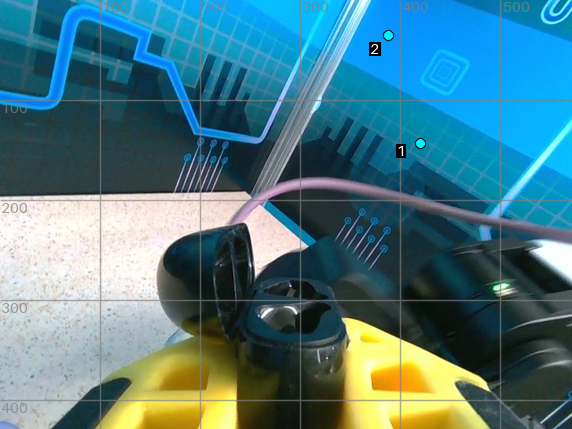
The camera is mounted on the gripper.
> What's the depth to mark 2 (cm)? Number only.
77.4
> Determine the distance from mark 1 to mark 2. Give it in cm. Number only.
25.6
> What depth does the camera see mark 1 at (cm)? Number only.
75.4
